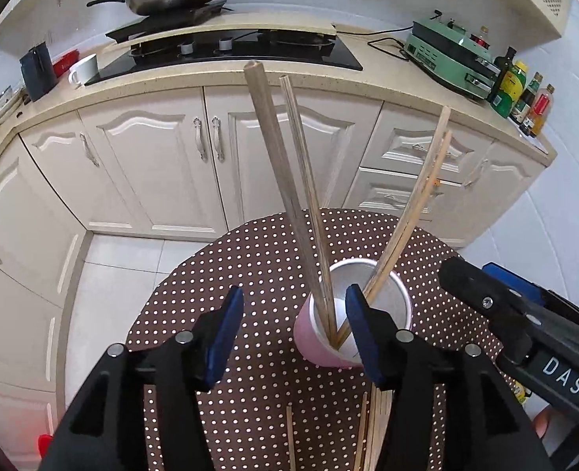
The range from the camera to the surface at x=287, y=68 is 41cm.
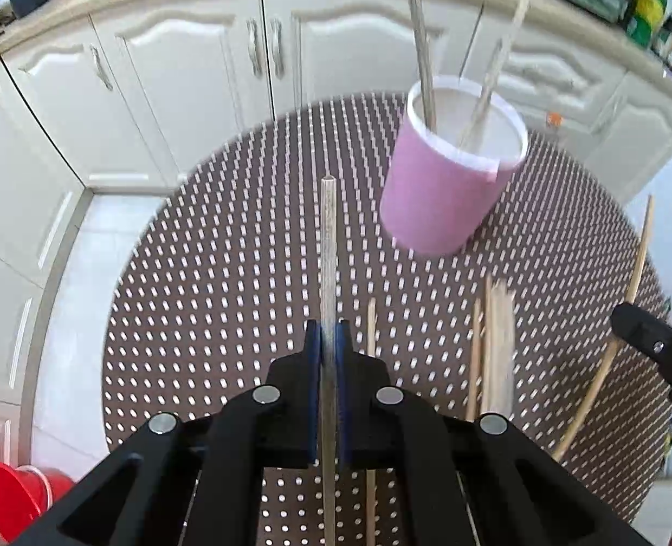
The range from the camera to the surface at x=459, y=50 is 51cm.
